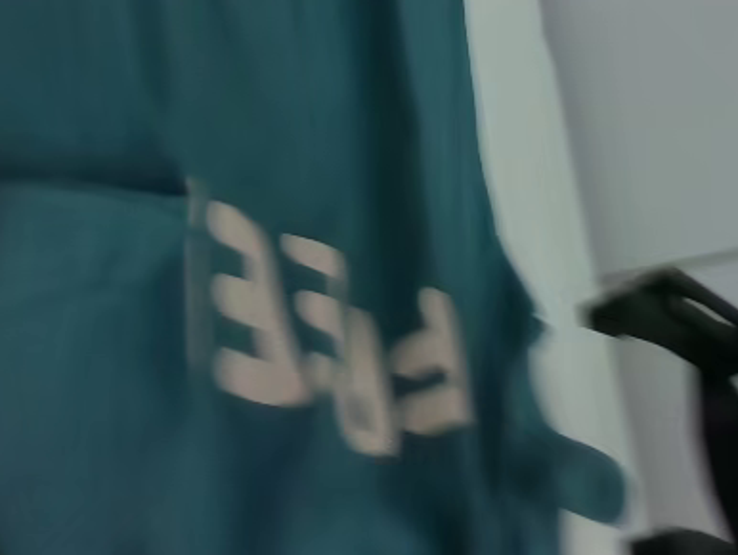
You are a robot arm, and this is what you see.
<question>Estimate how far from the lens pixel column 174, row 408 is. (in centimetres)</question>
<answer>Roughly 26.3cm from the viewpoint.</answer>
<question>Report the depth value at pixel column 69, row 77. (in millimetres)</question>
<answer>It's about 249mm away.</answer>
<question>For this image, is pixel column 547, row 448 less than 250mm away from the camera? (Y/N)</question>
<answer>N.</answer>
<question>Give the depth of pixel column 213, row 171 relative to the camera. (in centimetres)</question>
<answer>31.4cm from the camera.</answer>
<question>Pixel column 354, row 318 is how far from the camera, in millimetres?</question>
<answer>That's 388mm.</answer>
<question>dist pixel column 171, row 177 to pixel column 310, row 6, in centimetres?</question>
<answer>It's about 14.7cm.</answer>
